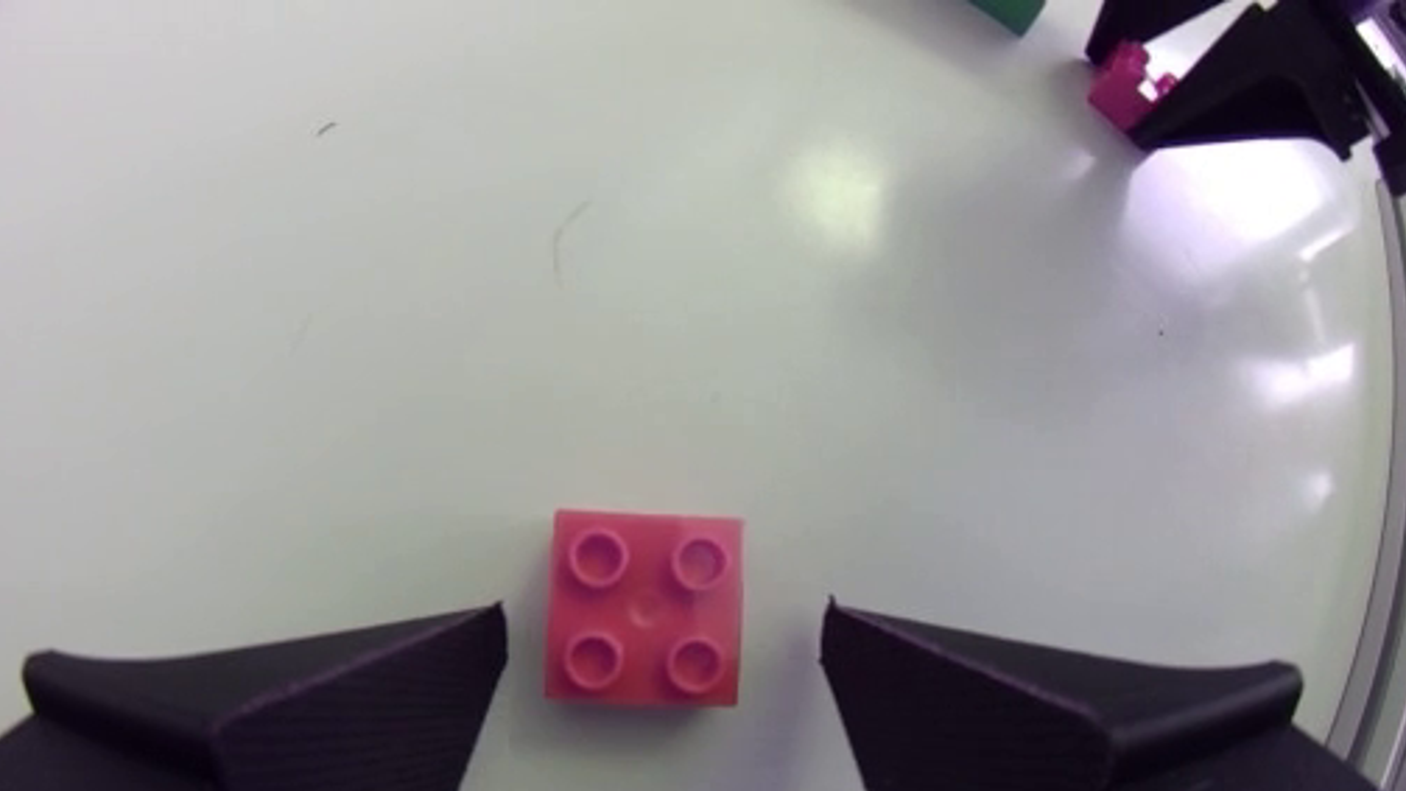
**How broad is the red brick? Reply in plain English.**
I'd put it at 30 mm.

